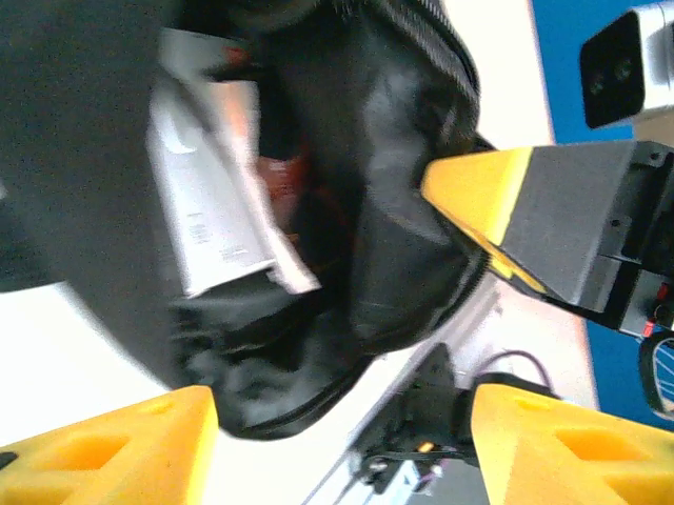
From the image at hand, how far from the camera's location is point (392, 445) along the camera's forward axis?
0.43 meters

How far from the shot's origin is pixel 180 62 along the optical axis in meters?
0.23

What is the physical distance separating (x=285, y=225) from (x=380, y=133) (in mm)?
117

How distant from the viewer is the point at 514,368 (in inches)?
28.86

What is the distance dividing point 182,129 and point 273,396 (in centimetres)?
16.4

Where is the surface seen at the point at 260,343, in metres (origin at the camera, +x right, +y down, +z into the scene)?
(-0.056, 0.067, 0.301)

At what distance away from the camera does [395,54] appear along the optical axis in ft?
0.53

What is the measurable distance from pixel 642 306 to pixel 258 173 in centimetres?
20.6

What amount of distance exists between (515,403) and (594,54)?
7.17 inches

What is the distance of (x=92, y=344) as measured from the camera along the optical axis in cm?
23.6

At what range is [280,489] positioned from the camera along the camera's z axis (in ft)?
1.08

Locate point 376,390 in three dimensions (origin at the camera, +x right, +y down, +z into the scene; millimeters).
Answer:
(40, 145, 431)

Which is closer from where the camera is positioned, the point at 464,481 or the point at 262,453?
the point at 262,453

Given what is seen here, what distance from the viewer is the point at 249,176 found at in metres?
0.26

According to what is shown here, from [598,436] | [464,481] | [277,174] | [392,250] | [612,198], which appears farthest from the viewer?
[464,481]

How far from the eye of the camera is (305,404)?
25.9cm

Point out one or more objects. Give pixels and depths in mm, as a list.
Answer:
- grey book (212, 201): 242 mm
- bag (389, 211): 185 mm

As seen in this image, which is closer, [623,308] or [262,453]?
[623,308]
